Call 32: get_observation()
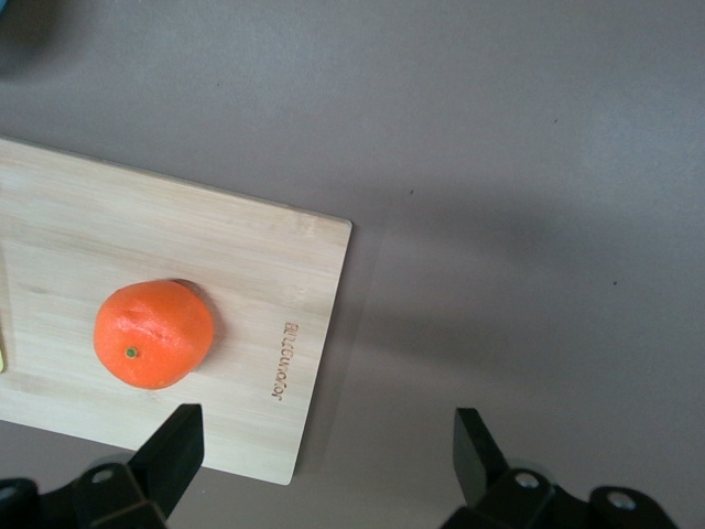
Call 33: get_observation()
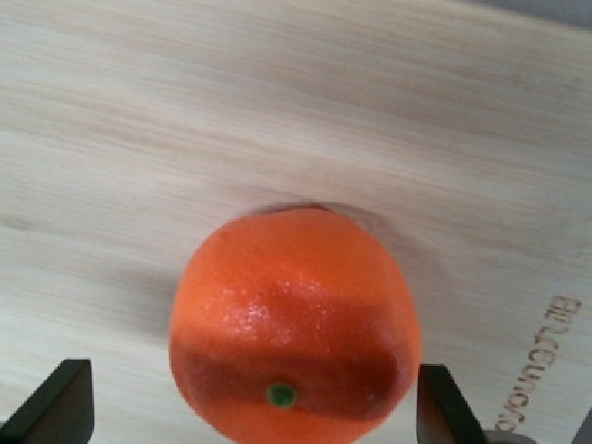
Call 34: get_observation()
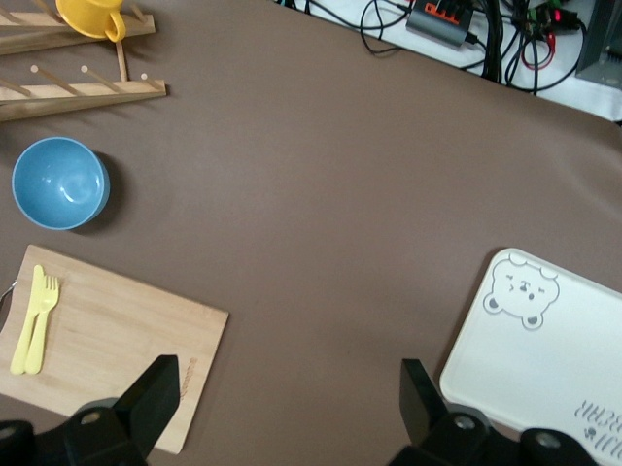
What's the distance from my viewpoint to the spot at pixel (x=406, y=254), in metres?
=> Maybe 0.604 meters.
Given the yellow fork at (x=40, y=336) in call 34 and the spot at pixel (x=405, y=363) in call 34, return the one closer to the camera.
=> The spot at pixel (x=405, y=363) in call 34 is closest.
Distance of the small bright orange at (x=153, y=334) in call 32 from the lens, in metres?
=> 0.274 meters, roughly.
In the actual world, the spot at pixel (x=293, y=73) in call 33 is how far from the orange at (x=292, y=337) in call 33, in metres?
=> My estimate is 0.079 meters.
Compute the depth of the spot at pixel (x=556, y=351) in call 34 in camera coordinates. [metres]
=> It's 0.605 meters away.
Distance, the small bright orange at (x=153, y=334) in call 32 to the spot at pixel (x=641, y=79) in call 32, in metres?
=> The distance is about 0.357 meters.
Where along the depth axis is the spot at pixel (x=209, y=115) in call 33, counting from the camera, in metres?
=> Roughly 0.176 meters.
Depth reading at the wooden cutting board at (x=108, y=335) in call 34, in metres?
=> The depth is 0.588 meters.
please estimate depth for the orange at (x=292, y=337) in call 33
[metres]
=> That's 0.146 meters.
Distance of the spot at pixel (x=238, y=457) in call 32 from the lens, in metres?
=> Maybe 0.366 meters.
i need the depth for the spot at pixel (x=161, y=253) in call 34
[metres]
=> Approximately 0.599 meters.
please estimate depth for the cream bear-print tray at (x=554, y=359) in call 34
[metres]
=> Maybe 0.605 meters.
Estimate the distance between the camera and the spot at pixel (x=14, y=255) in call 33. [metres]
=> 0.206 meters from the camera.
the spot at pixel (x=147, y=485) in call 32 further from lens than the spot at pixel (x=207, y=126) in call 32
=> no
